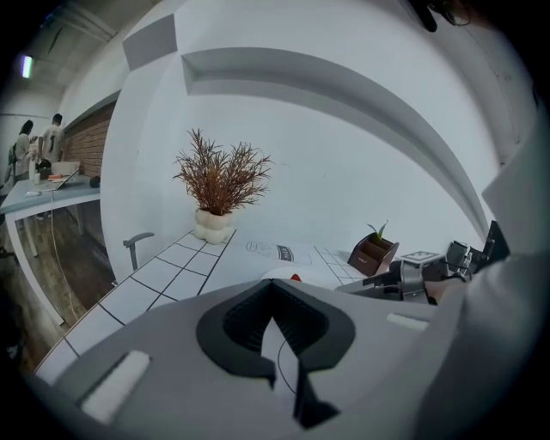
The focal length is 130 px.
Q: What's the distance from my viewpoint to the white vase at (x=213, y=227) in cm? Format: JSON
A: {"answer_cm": 29.2}
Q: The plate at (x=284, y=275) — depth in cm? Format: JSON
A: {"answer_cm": 26.4}
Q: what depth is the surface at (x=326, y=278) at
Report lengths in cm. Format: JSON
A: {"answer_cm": 28.7}
